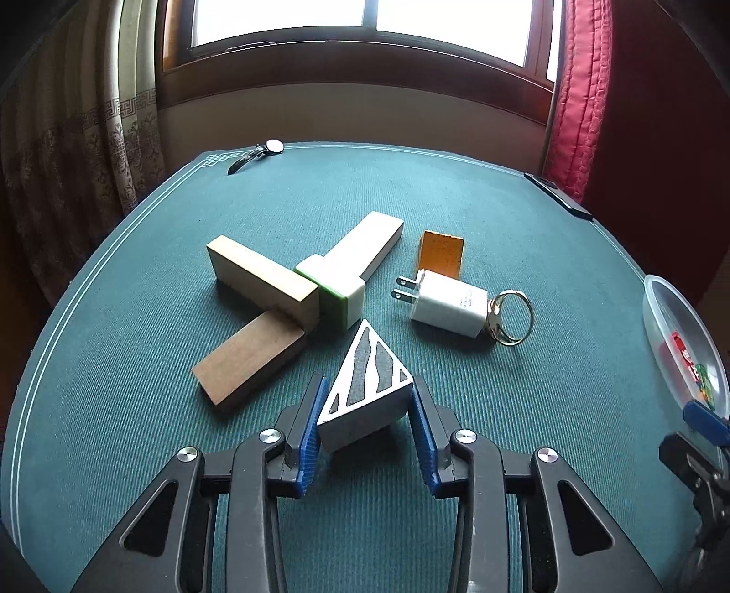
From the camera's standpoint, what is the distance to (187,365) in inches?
5.36

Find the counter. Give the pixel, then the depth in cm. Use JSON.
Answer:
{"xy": [137, 356], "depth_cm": 13.4}

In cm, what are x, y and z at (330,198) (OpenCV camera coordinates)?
(-3.7, -11.6, 27.8)

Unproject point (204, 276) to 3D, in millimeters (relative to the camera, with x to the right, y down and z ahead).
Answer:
(-121, -25, 187)

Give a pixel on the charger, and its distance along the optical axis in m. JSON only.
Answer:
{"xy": [450, 304], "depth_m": 0.155}

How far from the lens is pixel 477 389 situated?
0.14m

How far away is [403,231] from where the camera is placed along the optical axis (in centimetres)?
24.3

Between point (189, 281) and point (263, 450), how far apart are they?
0.16 meters

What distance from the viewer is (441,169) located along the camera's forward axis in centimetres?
38.3

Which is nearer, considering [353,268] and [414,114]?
[353,268]

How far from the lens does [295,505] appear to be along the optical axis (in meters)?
0.10

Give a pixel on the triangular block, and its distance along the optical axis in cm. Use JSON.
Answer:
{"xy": [365, 388], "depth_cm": 10.4}

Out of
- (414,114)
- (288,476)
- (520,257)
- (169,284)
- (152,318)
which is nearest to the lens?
(288,476)

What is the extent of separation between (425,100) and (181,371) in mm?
700

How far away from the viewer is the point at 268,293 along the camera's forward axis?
0.491ft

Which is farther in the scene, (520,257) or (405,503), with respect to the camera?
(520,257)

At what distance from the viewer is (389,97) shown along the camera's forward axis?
0.52 metres

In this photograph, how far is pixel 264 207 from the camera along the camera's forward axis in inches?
10.25

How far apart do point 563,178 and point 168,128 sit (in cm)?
100.3

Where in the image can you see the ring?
(513,315)

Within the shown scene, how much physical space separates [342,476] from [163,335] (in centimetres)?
13.8
